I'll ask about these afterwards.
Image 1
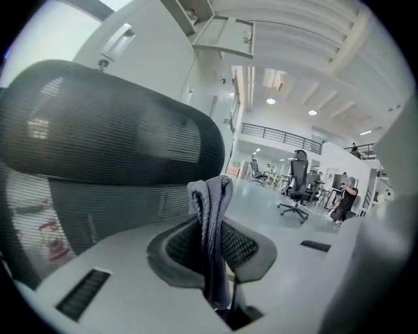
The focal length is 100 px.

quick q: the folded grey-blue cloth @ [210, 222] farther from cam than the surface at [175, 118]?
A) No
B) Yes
A) No
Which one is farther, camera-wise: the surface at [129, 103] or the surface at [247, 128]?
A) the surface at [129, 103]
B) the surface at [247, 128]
B) the surface at [247, 128]
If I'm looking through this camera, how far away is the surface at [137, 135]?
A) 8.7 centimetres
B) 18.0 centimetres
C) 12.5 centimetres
C) 12.5 centimetres
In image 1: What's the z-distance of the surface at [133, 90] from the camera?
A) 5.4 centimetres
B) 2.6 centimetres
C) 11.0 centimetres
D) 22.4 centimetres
C) 11.0 centimetres
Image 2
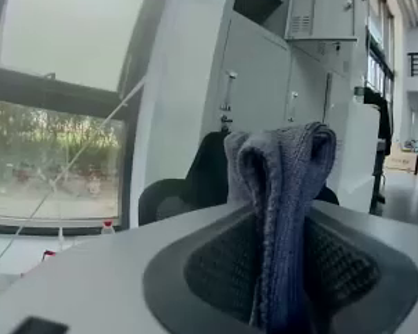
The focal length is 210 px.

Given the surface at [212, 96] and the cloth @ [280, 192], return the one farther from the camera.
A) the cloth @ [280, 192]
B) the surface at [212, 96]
B) the surface at [212, 96]
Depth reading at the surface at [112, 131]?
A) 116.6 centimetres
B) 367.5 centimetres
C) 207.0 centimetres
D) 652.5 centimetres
A) 116.6 centimetres
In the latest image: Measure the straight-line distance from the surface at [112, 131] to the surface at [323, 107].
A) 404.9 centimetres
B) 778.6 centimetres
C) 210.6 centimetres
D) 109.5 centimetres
D) 109.5 centimetres
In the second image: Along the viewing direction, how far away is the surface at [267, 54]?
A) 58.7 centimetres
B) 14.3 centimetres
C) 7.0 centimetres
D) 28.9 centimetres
A) 58.7 centimetres
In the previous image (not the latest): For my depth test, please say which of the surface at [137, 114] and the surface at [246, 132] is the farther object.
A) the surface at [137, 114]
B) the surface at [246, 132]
B) the surface at [246, 132]
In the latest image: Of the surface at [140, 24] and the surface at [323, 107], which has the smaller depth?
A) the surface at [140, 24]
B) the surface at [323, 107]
B) the surface at [323, 107]
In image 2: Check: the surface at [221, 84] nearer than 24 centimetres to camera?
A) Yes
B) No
B) No
